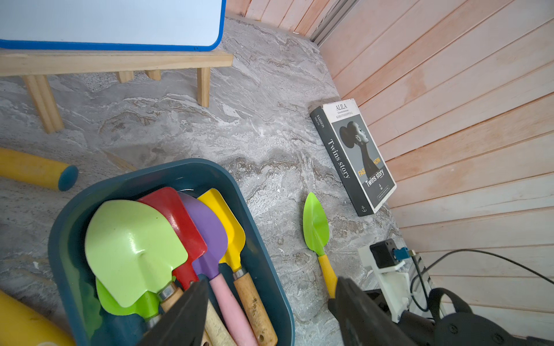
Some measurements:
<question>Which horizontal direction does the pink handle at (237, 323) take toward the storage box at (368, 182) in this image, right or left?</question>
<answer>Right.</answer>
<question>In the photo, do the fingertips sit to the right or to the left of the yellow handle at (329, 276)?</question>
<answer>Left.</answer>
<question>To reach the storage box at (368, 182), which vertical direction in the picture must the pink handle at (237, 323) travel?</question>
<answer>Up.</answer>
